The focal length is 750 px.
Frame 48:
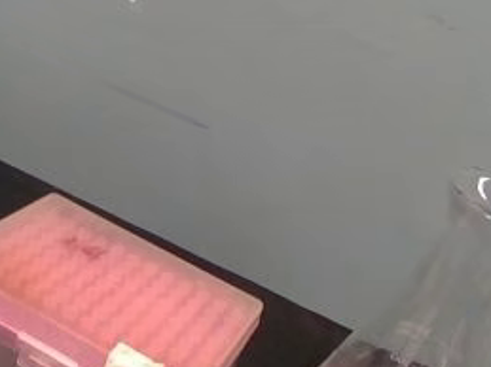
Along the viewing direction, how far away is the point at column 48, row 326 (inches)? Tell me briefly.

11 inches or so.

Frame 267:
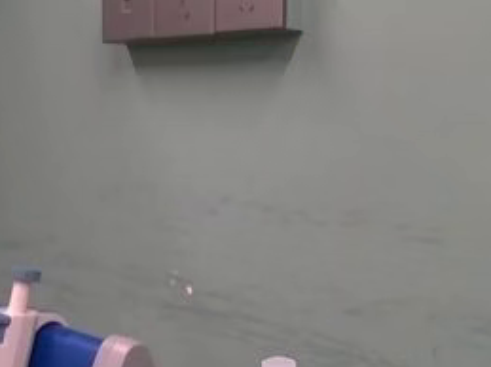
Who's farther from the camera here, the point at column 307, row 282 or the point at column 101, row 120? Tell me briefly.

I'd go with the point at column 101, row 120.

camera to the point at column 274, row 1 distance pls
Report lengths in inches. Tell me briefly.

Somewhere near 29 inches.

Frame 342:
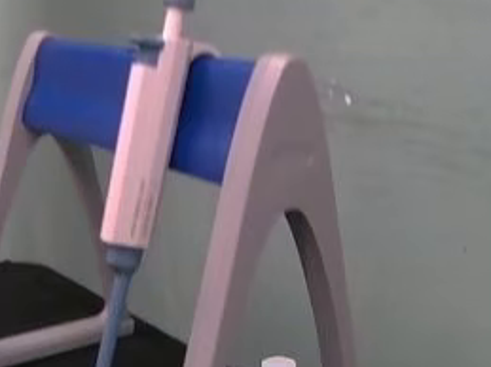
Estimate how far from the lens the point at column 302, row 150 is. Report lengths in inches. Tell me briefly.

Around 16 inches.

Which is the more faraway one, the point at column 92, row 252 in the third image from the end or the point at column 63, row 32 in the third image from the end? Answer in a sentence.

The point at column 63, row 32 in the third image from the end lies farther out.

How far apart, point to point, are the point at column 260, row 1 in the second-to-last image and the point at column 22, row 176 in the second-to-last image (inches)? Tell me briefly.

Around 19 inches.

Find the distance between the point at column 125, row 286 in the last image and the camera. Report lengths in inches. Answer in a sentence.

The camera is 17 inches from the point at column 125, row 286 in the last image.

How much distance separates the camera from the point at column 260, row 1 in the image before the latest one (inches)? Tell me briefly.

Approximately 29 inches.

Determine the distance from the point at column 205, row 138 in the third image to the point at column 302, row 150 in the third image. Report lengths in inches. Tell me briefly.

It comes to 2 inches.

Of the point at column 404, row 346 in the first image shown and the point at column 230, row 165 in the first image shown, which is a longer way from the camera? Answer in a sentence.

The point at column 230, row 165 in the first image shown, it's more distant.

